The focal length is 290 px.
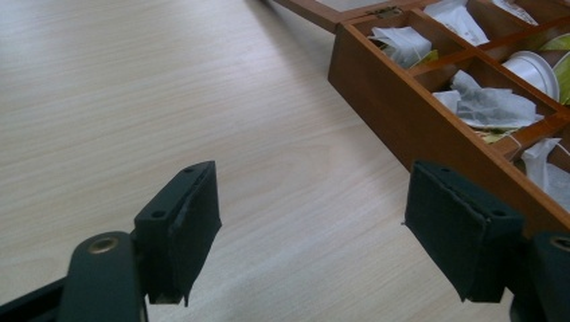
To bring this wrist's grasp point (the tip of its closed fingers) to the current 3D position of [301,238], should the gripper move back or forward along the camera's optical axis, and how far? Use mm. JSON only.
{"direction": "forward", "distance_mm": 50}

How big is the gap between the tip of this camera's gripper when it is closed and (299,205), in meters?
0.065

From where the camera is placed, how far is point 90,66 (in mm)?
239

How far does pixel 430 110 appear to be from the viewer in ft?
0.520

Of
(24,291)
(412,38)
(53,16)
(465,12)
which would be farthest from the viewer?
(53,16)

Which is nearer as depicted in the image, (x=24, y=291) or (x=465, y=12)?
(x=24, y=291)

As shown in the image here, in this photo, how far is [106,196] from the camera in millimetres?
173

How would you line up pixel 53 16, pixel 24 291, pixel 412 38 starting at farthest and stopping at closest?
pixel 53 16 > pixel 412 38 > pixel 24 291

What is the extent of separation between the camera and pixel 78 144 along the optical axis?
193 mm

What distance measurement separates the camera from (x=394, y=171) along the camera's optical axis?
19.3 cm

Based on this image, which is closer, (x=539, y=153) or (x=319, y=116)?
(x=539, y=153)

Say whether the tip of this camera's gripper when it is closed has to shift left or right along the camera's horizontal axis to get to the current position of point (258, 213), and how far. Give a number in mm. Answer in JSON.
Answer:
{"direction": "left", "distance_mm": 25}

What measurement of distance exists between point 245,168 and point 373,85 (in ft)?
0.333

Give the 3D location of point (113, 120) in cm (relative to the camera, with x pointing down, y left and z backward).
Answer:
(-2.9, 12.2, -20.7)

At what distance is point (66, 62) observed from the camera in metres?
0.240

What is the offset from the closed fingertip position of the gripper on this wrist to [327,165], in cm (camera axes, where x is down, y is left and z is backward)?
(-0.4, -1.8, -8.0)

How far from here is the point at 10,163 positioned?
0.182 metres

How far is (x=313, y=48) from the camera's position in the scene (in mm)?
270

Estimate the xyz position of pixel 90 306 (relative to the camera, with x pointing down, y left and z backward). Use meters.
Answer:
(0.025, 0.033, -0.049)

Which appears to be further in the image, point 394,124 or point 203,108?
point 203,108

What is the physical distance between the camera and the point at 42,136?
0.195 metres

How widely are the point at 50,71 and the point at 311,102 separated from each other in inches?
8.29

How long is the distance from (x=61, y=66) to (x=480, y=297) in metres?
0.305

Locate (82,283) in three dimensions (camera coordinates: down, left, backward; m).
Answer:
(0.023, 0.037, -0.054)

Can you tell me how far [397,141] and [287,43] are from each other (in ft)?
0.477

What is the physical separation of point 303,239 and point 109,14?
291mm
